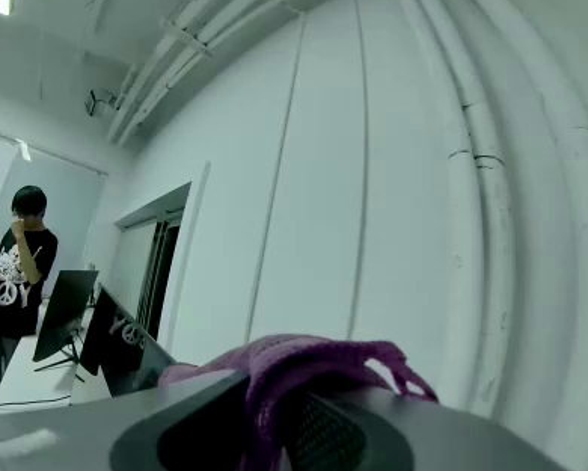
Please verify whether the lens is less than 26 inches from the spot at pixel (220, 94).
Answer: nope
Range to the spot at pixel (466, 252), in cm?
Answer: 30.5 centimetres
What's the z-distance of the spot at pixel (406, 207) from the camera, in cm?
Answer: 48.1 centimetres
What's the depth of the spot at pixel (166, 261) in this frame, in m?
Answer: 1.651 metres
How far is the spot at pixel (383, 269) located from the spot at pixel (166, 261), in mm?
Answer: 1696 millimetres
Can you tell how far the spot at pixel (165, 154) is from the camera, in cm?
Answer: 171.3 centimetres
